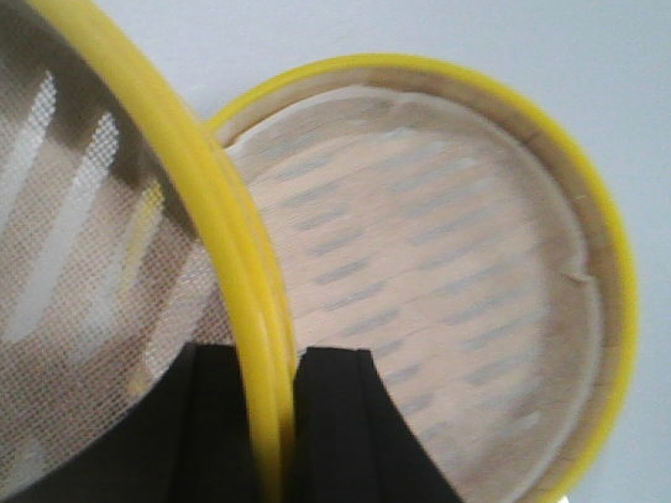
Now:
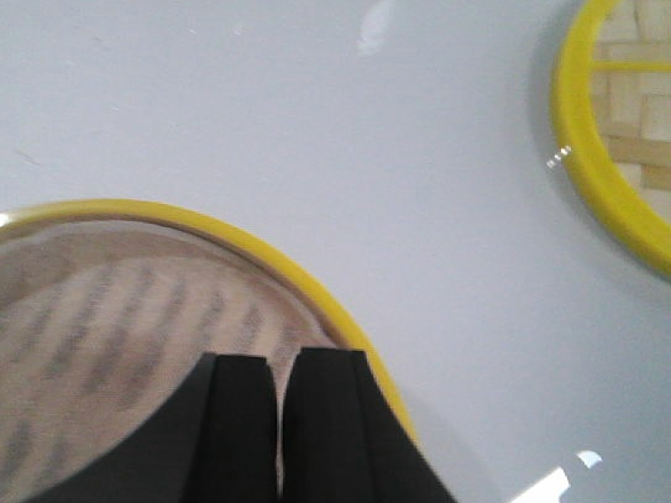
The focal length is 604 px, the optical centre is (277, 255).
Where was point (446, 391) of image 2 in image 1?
[644, 290]
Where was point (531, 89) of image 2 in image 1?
out of view
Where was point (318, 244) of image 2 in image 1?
hidden
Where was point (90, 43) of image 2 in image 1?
out of view
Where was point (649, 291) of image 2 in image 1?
out of view
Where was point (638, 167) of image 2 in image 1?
out of view
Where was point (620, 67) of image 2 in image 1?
out of view
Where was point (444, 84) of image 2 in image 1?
out of view
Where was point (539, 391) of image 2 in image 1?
out of view
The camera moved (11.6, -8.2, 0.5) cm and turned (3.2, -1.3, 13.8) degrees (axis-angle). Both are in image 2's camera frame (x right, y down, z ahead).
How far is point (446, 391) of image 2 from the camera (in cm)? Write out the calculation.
Match in image 1: (644, 290)
Lens distortion: small
Corrected for the turn = (644, 290) rotated by (-3.2, 1.3, -13.8) degrees = (665, 233)
Disparity in x = 665 - 446 = 219 px
Pixels from centre = 665 - 277 = 388 px
Depth = (focal length · move right - pixels from centre · move ahead) / disparity = (604 · 11.6 - 388 · 0.5) / 219 = (7006.4 - 194) / 219 = 6812.4 / 219 = 31.1 cm
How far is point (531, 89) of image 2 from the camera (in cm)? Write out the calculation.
Match in image 1: out of view, so can't triangulate
Depth ≈ 36.5 cm
